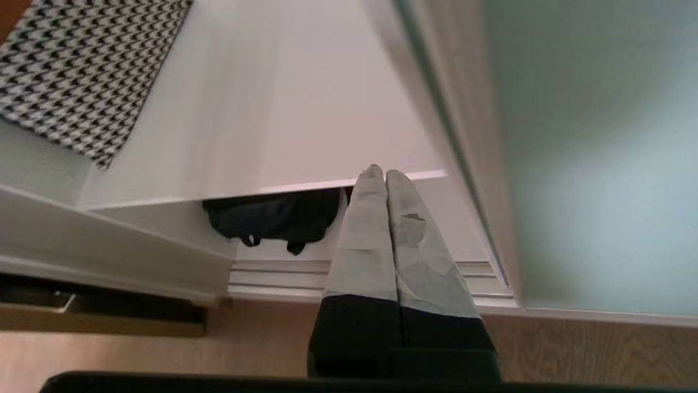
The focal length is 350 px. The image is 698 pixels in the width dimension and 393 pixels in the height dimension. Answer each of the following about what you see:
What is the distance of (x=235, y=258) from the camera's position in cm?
106.7

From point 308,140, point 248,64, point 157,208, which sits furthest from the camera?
point 157,208

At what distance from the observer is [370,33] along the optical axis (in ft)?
1.701

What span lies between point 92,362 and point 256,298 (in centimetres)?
72.5

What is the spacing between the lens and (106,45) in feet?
2.059

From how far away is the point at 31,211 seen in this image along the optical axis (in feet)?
2.098

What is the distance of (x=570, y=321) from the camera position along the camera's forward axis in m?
0.756

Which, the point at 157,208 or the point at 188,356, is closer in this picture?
the point at 157,208

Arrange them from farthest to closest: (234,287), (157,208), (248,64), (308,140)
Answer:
(234,287) > (157,208) > (248,64) > (308,140)

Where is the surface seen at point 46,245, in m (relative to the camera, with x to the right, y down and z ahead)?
(-0.578, 0.089, 0.657)

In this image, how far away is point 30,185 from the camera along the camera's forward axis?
62.7 centimetres

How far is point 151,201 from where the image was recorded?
0.593m

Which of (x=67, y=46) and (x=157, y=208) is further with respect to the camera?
(x=157, y=208)

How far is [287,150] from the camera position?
501mm

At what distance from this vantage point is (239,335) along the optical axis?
105.3cm

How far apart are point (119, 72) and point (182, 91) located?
120mm

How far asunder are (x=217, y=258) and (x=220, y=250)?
3.2cm

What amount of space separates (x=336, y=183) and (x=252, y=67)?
29.8cm

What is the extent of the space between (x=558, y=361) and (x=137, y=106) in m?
1.021

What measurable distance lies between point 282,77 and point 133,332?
782mm

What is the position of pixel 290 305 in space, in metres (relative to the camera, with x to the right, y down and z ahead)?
(-0.174, 0.314, 1.028)

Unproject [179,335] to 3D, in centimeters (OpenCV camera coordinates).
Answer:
(-50.3, 40.3, 102.3)

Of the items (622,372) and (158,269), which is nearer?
(622,372)
